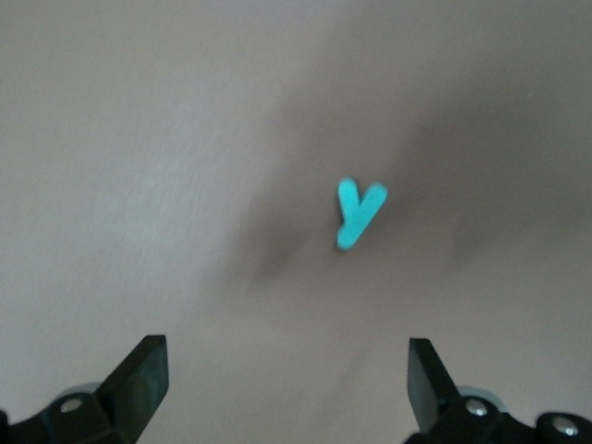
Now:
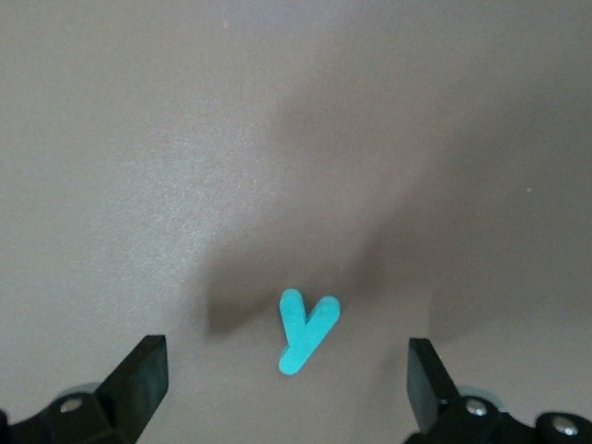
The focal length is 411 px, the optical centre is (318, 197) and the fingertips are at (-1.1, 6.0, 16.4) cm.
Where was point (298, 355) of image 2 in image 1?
[353, 231]
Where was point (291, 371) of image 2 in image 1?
[348, 244]
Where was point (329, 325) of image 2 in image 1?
[379, 204]
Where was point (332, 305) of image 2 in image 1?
[380, 189]
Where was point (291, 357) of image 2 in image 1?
[348, 233]
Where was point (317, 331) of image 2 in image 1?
[369, 209]
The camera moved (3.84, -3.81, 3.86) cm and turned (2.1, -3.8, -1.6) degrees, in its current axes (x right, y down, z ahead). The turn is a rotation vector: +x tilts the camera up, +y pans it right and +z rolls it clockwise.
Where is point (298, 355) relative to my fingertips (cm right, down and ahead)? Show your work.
Same point in image 1: (353, 231)
Lens distortion: small
Without the rotation = (353, 231) rotated by (-2.1, 3.8, 1.6) degrees = (380, 248)
Parallax in y = 248 − 355 = -107 px
Pixels from centre = 248 − 197 = 51 px
Depth = (focal length × move down − pixels from centre × move ahead) ÷ parallax = (411 × (-3.81) − 51 × 3.86) ÷ (-107) = (-1565.91 − 196.86) ÷ (-107) = -1762.77 ÷ (-107) = 16.5 cm
Right of the camera = (x − centre x) × depth ÷ focal length = (298 − 318) × 16.5 ÷ 411 = -0.8 cm
Down from the camera = (y − centre y) × depth ÷ focal length = (355 − 197) × 16.5 ÷ 411 = 6.3 cm
Offset = (right, down, depth) − fingertips = (-0.8, 6.3, 16.5) − (-1.1, 6.0, 16.4) = (0.3, 0.3, 0.1) cm
Between the fingers? yes
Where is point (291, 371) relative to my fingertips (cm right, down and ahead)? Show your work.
Same point in image 1: (348, 244)
Lens distortion: small
Without the rotation = (348, 244) rotated by (-2.1, 3.8, 1.6) degrees = (374, 261)
Parallax in y = 261 − 371 = -110 px
Pixels from centre = 261 − 197 = 64 px
Depth = (focal length × move down − pixels from centre × move ahead) ÷ parallax = (411 × (-3.81) − 64 × 3.86) ÷ (-110) = (-1565.91 − 247.04) ÷ (-110) = -1812.95 ÷ (-110) = 16.5 cm
Right of the camera = (x − centre x) × depth ÷ focal length = (291 − 318) × 16.5 ÷ 411 = -1.1 cm
Down from the camera = (y − centre y) × depth ÷ focal length = (371 − 197) × 16.5 ÷ 411 = 7.0 cm
Offset = (right, down, depth) − fingertips = (-1.1, 7.0, 16.5) − (-1.1, 6.0, 16.4) = (0.0, 1.0, 0.1) cm
Between the fingers? maybe
